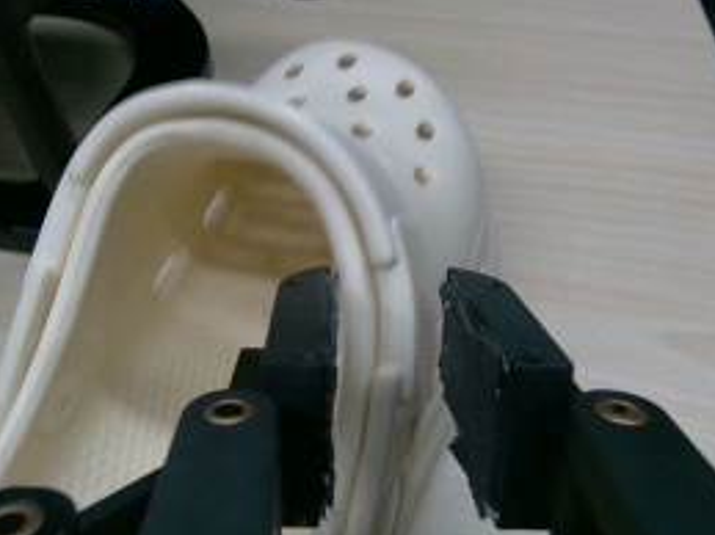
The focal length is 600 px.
Distance from the point at (616, 92) to the point at (512, 310)?
(A) 273 mm
(B) 473 mm
(C) 158 mm
(D) 91 mm
Answer: A
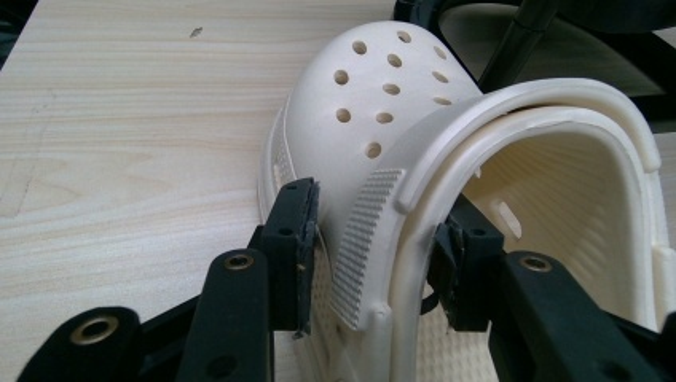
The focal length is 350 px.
Distance from the point at (209, 62) to the point at (565, 105)?
(A) 123 mm
(B) 223 mm
Answer: B
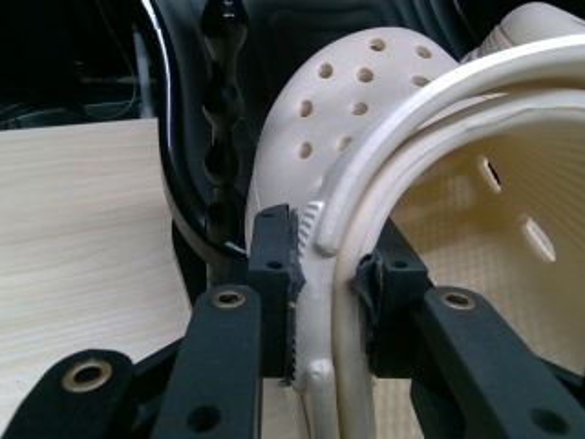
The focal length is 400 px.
Distance from the point at (152, 249) to the point at (408, 291)?
(A) 291 mm
(B) 409 mm
(C) 574 mm
(D) 207 mm
Answer: A
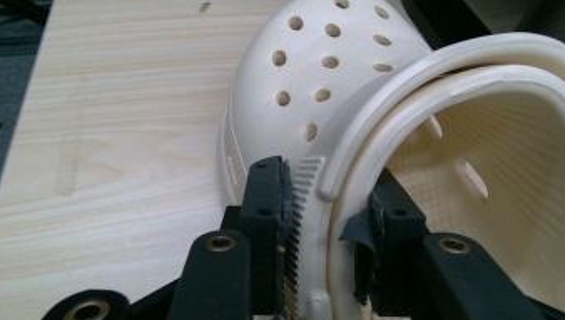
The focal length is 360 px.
Distance from the point at (366, 106) to the point at (417, 283)?
(A) 40 mm
(B) 19 mm
Answer: A
